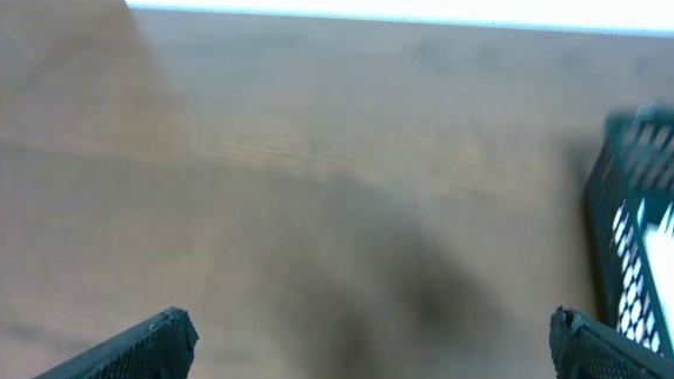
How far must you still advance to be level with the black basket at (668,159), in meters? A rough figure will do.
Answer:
0.24 m
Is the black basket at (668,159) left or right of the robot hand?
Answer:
Right
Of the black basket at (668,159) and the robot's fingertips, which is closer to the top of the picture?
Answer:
The black basket at (668,159)
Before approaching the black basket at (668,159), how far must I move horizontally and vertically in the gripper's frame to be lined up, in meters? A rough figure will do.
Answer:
Right 0.26 m and down 0.04 m
